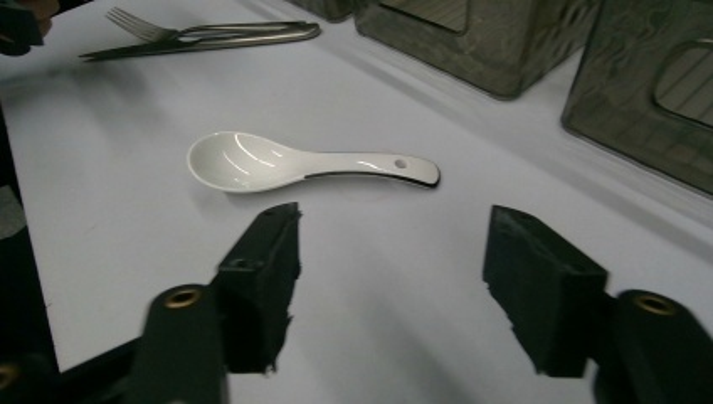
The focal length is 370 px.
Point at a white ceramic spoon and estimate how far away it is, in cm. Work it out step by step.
Location: (286, 165)
Endpoints: (187, 162), (433, 162)
Size in the image = 433 − 187 = 246 px
Real size ≈ 13.1 cm
Distance from the camera = focal length × real size / size in the image = 370 × 13.1 / 246 = 19.7 cm
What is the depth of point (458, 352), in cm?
13.5
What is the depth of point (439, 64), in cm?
23.8
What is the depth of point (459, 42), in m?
0.214
